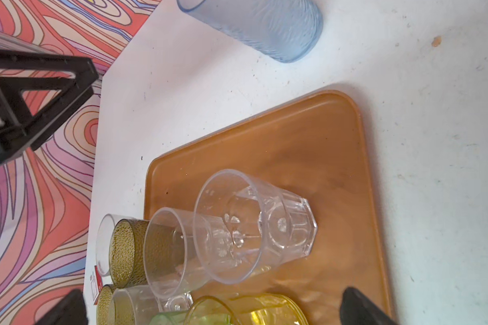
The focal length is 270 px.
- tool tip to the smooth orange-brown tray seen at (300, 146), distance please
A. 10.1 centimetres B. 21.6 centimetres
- B. 21.6 centimetres
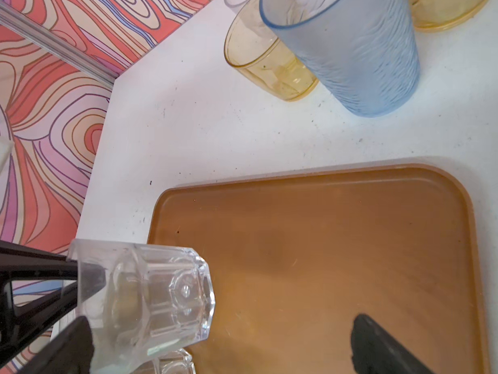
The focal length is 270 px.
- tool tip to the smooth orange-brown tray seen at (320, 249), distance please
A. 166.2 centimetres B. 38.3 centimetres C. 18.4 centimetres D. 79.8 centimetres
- C. 18.4 centimetres
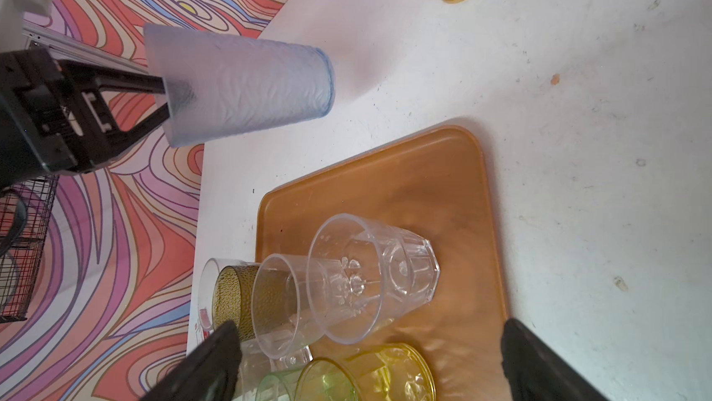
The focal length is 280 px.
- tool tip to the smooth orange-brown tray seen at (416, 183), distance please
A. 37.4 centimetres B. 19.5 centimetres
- B. 19.5 centimetres
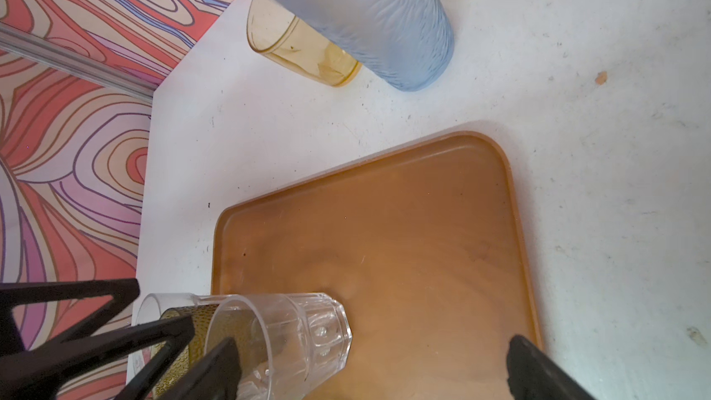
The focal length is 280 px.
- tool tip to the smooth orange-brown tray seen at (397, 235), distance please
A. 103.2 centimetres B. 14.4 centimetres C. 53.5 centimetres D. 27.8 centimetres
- B. 14.4 centimetres
